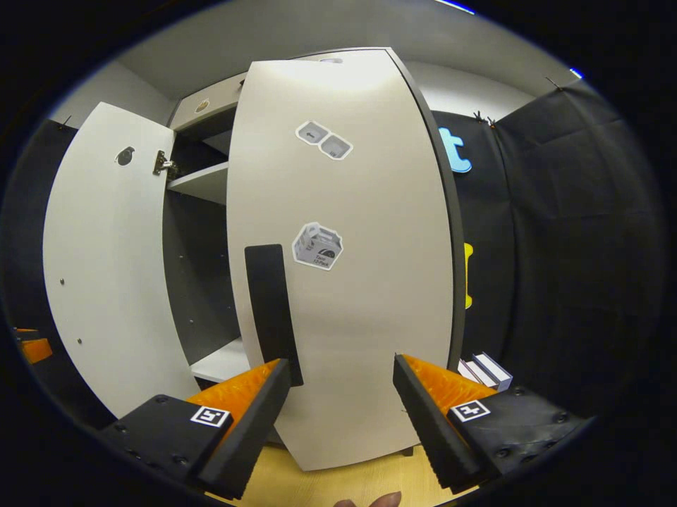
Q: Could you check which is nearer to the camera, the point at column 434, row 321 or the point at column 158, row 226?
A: The point at column 434, row 321.
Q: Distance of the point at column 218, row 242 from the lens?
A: Around 0.542 meters.
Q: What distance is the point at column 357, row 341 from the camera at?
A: Around 0.252 meters.
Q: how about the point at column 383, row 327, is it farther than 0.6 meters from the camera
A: No.
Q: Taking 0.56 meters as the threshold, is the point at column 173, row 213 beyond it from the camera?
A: No.
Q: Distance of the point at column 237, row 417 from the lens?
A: Around 0.066 meters.
